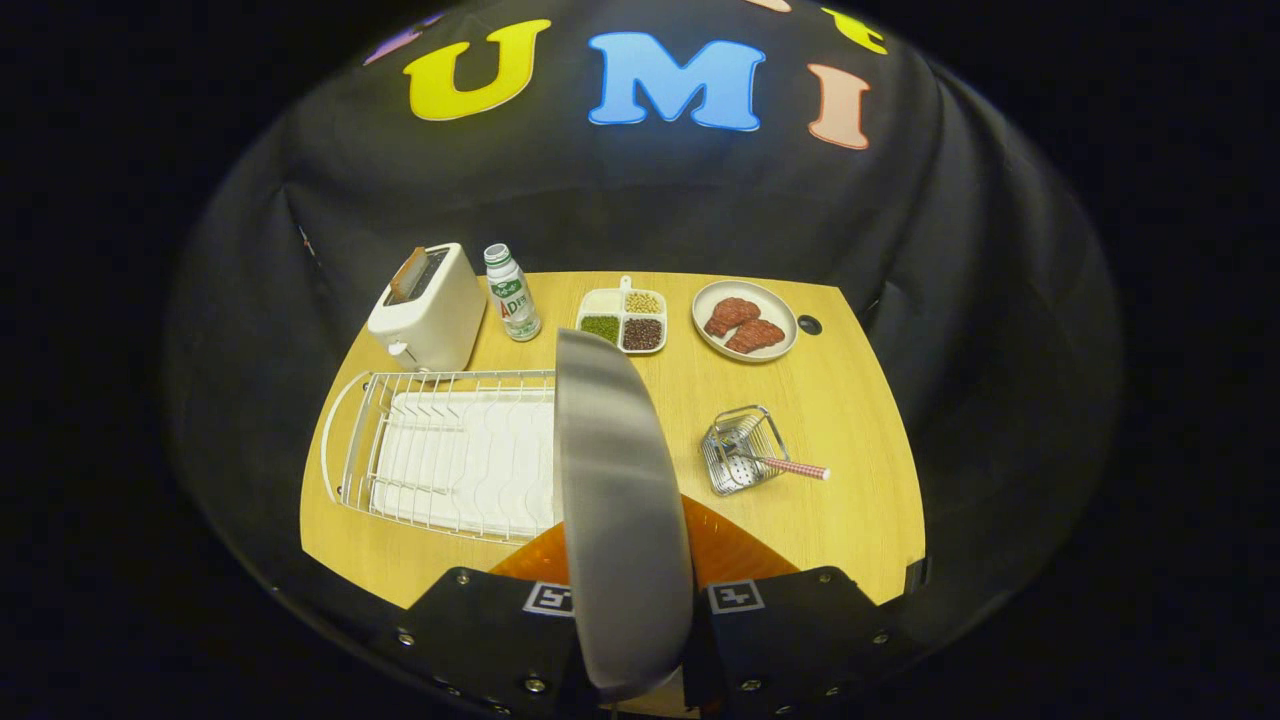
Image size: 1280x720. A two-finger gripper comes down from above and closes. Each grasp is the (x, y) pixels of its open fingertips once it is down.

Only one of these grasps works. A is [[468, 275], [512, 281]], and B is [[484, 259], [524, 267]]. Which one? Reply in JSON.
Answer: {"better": "B", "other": "slips"}

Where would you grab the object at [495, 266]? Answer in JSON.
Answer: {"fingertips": [[481, 274], [520, 260]]}

